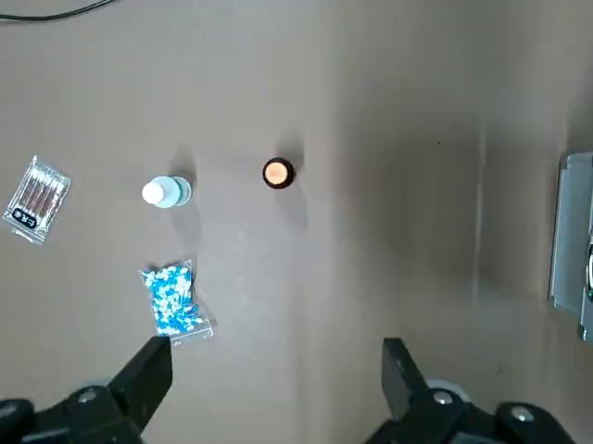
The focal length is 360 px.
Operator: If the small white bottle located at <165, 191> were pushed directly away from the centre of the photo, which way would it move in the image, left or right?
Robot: Left
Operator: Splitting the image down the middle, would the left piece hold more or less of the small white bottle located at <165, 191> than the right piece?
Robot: More
